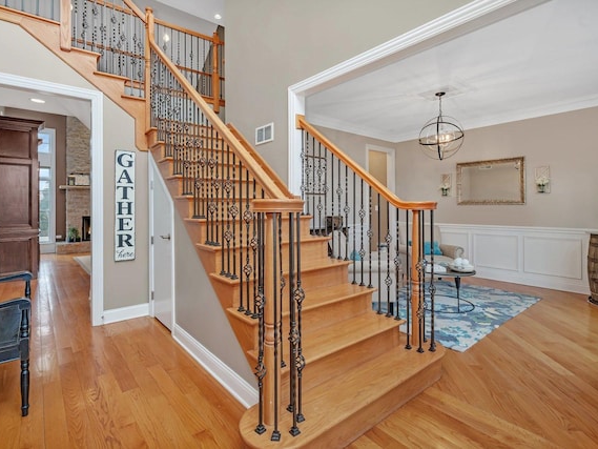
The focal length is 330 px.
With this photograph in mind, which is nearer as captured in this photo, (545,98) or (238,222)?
(238,222)

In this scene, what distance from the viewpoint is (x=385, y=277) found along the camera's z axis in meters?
3.31

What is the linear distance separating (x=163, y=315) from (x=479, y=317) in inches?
134

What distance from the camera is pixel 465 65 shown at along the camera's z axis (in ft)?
11.9

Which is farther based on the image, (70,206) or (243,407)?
(70,206)

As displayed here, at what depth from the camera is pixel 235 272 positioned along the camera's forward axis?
232 centimetres

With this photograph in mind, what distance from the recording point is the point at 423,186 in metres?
6.56

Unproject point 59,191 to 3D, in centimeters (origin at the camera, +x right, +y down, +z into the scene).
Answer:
(-660, -90, 920)

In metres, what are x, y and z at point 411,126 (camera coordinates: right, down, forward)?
(2.15, -1.86, 6.20)

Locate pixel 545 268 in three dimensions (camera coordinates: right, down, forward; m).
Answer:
(3.80, 0.68, 4.95)

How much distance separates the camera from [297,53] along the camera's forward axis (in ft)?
10.5

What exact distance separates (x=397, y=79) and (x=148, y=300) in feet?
12.9

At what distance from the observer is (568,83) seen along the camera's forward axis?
4.13 metres

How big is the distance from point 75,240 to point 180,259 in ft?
25.7

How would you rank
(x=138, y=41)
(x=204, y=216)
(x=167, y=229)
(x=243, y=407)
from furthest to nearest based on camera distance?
(x=138, y=41), (x=167, y=229), (x=204, y=216), (x=243, y=407)

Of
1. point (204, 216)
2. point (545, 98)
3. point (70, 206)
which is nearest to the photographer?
point (204, 216)

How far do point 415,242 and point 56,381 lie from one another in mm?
2771

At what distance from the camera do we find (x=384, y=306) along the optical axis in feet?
12.5

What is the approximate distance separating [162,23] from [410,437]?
16.8 feet

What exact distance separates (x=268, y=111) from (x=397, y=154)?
416cm

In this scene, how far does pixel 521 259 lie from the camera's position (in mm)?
5204

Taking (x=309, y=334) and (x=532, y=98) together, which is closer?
(x=309, y=334)

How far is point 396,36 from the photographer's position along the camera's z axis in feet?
7.62
